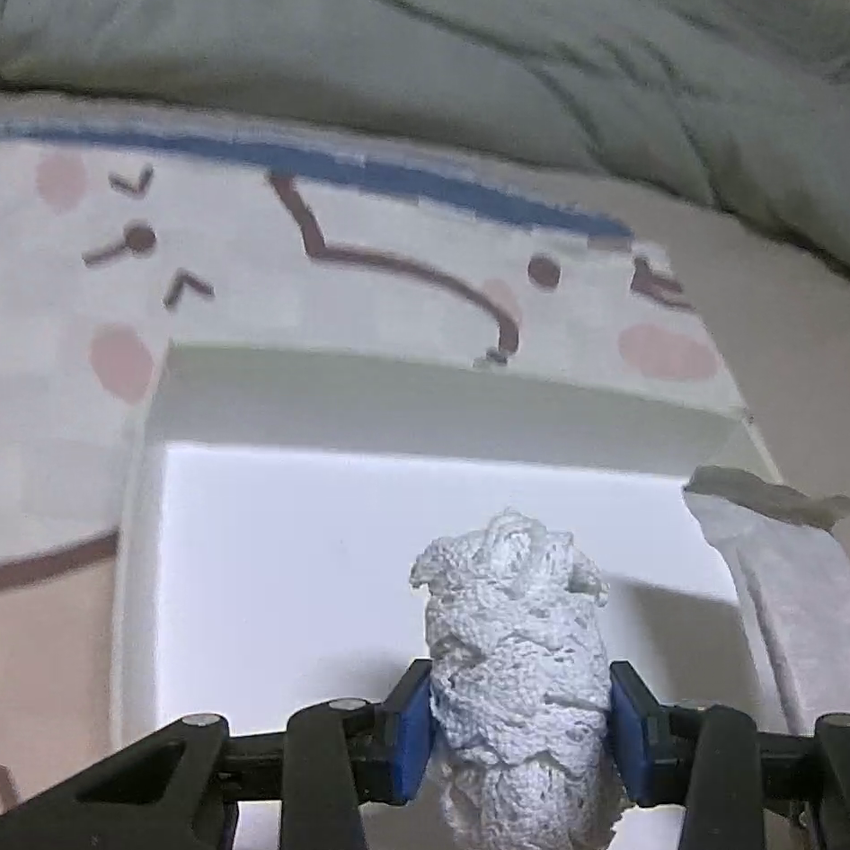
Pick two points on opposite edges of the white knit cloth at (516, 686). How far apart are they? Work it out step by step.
Actual size ~ 3.6 cm
Edges: (433, 697), (608, 675)
Size in the image = sqrt((608 - 433)**2 + (697 - 675)**2) = 176 px
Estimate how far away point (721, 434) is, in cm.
33.2
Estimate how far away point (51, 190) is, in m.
0.257
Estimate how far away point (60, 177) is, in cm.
26.1
